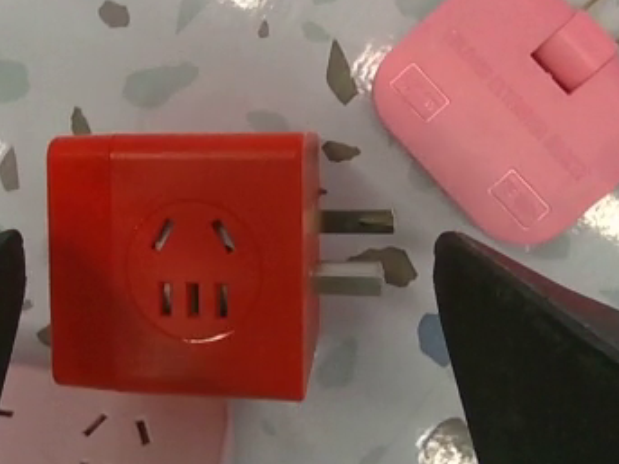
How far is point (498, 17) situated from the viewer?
0.184 metres

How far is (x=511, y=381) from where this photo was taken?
0.372 feet

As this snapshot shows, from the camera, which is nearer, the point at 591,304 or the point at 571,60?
the point at 591,304

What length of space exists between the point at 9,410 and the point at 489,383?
0.139 meters

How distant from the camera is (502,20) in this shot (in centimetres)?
18.5

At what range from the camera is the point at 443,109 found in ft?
0.618

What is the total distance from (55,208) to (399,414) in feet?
0.390

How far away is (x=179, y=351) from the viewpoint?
0.158 m

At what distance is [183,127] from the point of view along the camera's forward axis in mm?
211

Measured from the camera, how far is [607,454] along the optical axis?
0.281 feet

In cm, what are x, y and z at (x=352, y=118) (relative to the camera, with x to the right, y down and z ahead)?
(1.2, -3.3, 20.7)

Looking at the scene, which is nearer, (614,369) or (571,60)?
(614,369)

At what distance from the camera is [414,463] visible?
8.65 inches

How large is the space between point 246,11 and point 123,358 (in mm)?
106

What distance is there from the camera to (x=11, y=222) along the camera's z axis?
0.219m

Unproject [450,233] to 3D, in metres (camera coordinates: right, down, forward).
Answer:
(0.028, 0.000, 0.148)

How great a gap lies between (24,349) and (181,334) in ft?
0.306

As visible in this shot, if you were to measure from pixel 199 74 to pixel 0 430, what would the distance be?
116 mm

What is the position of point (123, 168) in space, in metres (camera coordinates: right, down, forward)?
(-0.041, -0.014, 0.154)

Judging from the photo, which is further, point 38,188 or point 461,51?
point 38,188

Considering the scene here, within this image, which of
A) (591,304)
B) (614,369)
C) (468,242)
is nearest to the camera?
(614,369)

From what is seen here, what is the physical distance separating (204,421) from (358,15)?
122 mm

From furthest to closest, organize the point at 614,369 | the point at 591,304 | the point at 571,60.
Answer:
the point at 571,60 → the point at 591,304 → the point at 614,369
